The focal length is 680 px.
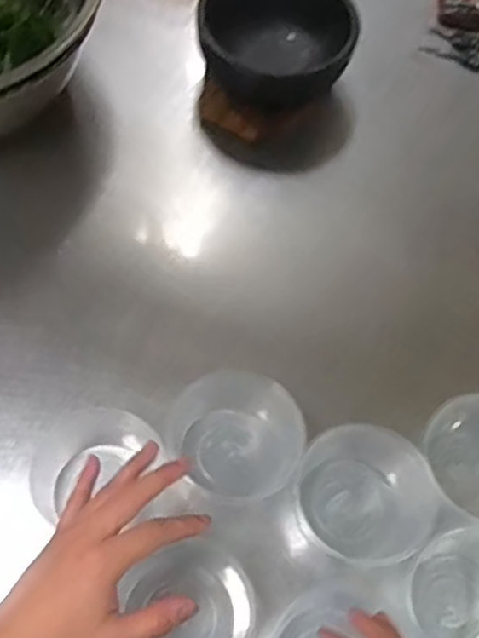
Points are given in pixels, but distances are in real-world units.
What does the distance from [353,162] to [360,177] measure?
2.3 cm

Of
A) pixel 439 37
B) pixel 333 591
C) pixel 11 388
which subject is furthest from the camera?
pixel 439 37

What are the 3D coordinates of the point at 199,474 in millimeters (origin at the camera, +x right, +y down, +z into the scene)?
(-37, 144, 619)

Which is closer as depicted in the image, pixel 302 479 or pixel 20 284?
pixel 302 479

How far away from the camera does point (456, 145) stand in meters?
0.838

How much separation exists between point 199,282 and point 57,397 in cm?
18.8

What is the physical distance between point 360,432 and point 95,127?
0.462 meters

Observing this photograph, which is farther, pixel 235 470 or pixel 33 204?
pixel 33 204

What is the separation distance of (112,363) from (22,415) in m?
0.100

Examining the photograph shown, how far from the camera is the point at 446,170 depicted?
81.7 cm

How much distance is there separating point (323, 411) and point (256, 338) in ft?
0.331

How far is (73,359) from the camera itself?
0.665 meters

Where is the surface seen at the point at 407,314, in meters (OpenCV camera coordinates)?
(0.171, -0.002, 0.716)

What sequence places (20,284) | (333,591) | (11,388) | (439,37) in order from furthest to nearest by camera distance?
(439,37) > (20,284) > (11,388) > (333,591)

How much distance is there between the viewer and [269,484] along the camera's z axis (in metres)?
0.610

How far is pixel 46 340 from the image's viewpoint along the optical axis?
67.4cm

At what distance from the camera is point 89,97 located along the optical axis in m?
0.819

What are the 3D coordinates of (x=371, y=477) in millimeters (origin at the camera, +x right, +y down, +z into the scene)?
(115, 140, 597)

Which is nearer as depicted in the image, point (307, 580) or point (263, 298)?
point (307, 580)

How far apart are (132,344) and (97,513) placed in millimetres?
266

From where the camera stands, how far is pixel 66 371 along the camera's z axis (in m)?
0.658

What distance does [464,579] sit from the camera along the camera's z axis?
584mm

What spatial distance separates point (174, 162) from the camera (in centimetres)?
78.0
